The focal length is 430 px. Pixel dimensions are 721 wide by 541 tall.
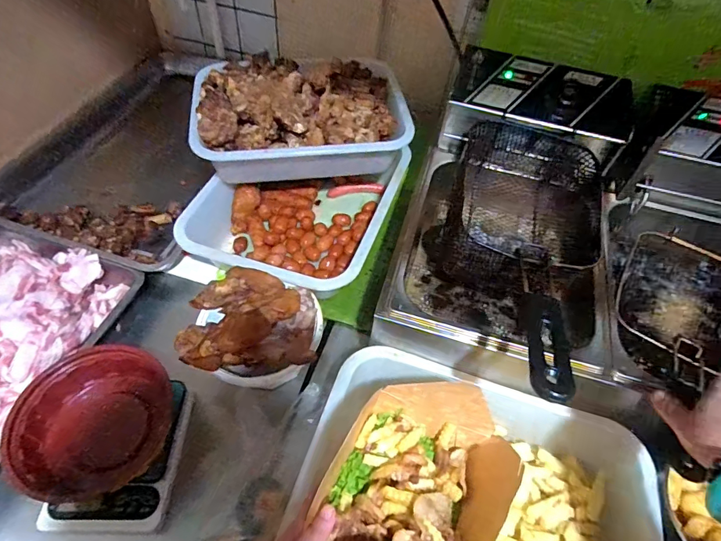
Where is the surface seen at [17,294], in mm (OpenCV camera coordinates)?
(-487, 34, 611)

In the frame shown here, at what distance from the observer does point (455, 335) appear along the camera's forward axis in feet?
1.73

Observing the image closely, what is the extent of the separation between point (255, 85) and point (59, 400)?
518mm

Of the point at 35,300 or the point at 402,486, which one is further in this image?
the point at 35,300

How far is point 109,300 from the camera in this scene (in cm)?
65.1

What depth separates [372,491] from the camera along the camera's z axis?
456 millimetres

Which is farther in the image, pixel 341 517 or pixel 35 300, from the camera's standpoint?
pixel 35 300

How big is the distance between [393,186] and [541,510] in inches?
19.98

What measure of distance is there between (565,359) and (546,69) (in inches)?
19.11

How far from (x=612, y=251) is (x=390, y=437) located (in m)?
0.49

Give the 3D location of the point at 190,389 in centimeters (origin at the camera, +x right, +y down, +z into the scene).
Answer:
(-23.2, 16.3, 58.7)

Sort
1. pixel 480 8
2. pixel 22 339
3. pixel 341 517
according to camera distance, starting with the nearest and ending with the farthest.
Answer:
pixel 341 517 < pixel 22 339 < pixel 480 8

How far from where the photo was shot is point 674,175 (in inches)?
26.48

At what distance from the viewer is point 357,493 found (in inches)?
18.07

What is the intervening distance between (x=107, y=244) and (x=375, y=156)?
1.568ft

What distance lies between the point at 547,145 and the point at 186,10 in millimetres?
829

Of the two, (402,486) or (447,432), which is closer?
(402,486)

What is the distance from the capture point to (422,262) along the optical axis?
2.242ft

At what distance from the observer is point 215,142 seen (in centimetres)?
65.8

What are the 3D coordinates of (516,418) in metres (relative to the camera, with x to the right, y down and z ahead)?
(0.207, 0.196, 0.570)

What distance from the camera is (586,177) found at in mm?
632

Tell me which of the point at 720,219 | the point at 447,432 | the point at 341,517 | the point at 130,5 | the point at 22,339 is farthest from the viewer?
the point at 130,5

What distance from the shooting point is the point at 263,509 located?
527 millimetres
